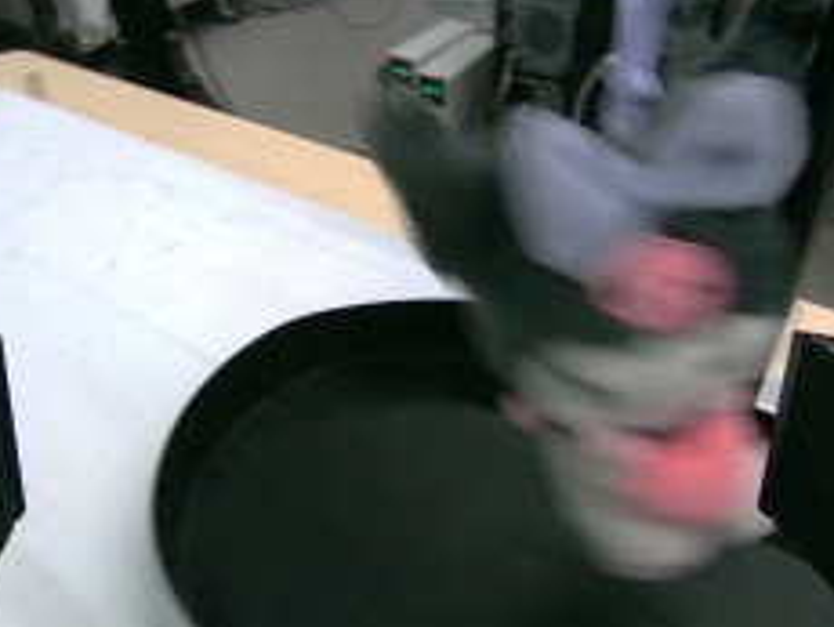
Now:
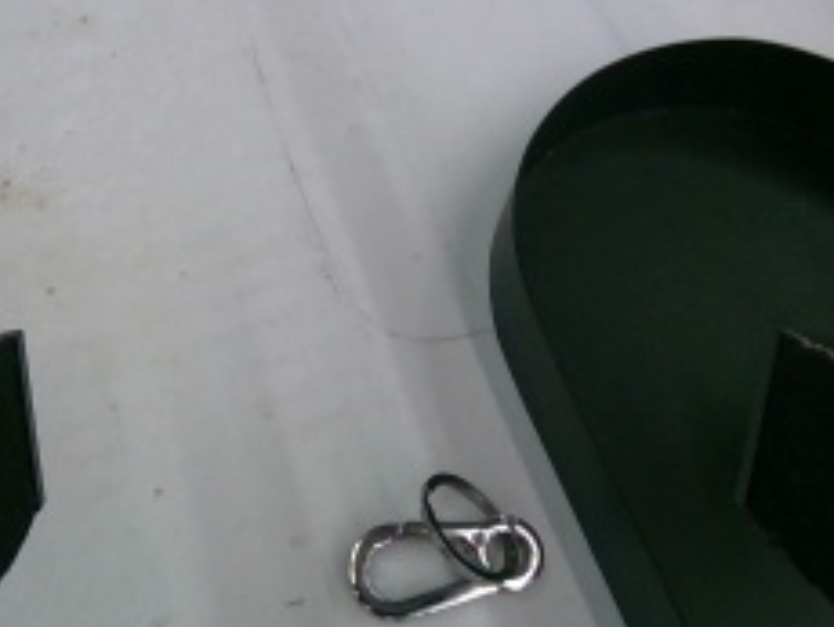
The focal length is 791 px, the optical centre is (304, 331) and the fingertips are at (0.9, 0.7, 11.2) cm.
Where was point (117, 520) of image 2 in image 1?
out of view
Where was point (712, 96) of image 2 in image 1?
[295, 369]
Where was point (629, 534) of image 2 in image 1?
out of view
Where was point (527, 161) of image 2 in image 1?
[167, 491]
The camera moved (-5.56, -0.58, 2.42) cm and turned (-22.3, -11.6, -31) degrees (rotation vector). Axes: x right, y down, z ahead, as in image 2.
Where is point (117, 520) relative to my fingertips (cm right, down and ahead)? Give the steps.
In image 1: out of view, so can't triangulate
Depth by eye ≈ 20.0 cm
Right of the camera = (x − centre x) × depth / focal length = (117 − 304) × 20.0 / 791 = -4.7 cm
Down from the camera = (y − centre y) × depth / focal length = (520 − 331) × 20.0 / 791 = 4.8 cm
From the fingertips = (right, down, depth) − fingertips = (-4.7, 4.8, 20.0) − (0.9, 0.7, 11.2) = (-5.6, 4.1, 8.8) cm
Would closing now pinch that exact spot? no
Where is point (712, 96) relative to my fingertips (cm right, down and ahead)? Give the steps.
In image 1: (295, 369)
Lens distortion: small
With the camera's turn undone = (295, 369) rotated by (22.3, 11.6, 31) degrees = (522, 97)
Disparity in x = 522 − 712 = -190 px
Pixels from centre = 522 − 304 = 218 px
Depth = (focal length × move right − pixels from centre × move ahead) / disparity = (791 × (-5.56) − 218 × 2.42) / (-190) = (-4397.96 − 527.56) / (-190) = -4925.52 / (-190) = 25.9 cm
Right of the camera ≈ 13.5 cm
Down from the camera ≈ -7.8 cm
From the fingertips = (right, down, depth) − fingertips = (13.5, -7.8, 25.9) − (0.9, 0.7, 11.2) = (12.6, -8.5, 14.7) cm
Would closing now pinch that exact spot? no
